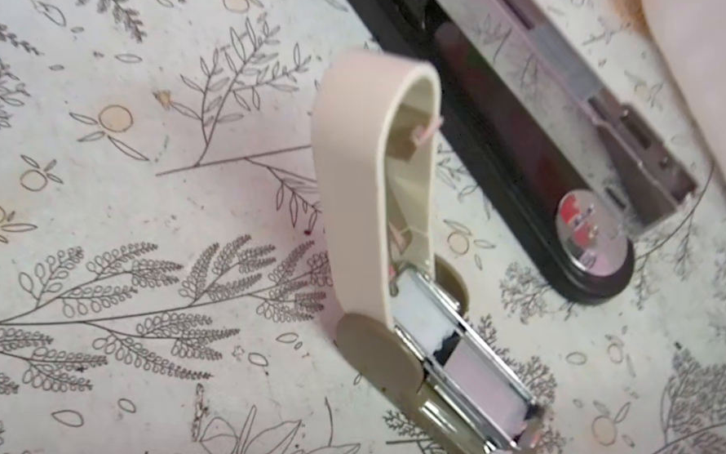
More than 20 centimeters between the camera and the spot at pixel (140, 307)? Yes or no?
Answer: no
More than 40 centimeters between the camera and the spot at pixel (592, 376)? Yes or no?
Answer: no
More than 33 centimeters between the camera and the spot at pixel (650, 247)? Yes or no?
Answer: no
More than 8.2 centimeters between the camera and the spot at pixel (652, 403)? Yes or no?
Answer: yes
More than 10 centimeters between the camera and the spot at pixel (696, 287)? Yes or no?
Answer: yes
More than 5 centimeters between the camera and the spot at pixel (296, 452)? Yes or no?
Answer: yes
